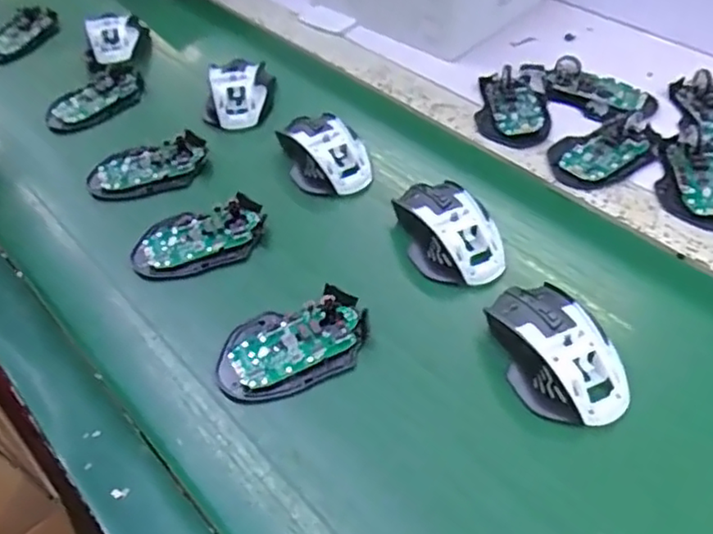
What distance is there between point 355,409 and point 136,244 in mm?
253

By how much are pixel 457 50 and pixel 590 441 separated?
1.562 feet

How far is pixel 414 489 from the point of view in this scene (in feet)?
1.374

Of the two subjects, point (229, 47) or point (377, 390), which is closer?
point (377, 390)

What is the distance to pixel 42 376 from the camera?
19.17 inches

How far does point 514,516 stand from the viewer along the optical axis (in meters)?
0.406

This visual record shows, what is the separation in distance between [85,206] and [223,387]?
26.8cm

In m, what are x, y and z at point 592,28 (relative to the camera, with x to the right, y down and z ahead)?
(0.284, -0.288, 0.780)

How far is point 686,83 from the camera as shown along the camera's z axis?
0.668 meters

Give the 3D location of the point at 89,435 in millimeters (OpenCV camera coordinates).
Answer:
(-184, 116, 446)

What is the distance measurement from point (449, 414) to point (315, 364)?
10.3 centimetres

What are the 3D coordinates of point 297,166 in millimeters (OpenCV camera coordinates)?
(-56, -96, 618)

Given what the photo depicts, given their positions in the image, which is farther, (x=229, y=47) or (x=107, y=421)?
(x=229, y=47)

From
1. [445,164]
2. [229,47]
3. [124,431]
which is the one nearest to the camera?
[124,431]

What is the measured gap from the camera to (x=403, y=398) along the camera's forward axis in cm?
45.6

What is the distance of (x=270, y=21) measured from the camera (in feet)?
2.804

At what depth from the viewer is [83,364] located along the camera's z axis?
0.480 metres

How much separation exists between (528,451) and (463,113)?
0.377m

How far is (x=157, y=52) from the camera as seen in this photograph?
2.753 feet

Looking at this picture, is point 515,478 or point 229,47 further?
point 229,47

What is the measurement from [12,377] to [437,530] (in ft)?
1.092

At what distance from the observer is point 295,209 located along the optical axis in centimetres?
59.1

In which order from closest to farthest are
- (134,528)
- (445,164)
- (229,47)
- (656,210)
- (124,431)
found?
(134,528) < (124,431) < (656,210) < (445,164) < (229,47)
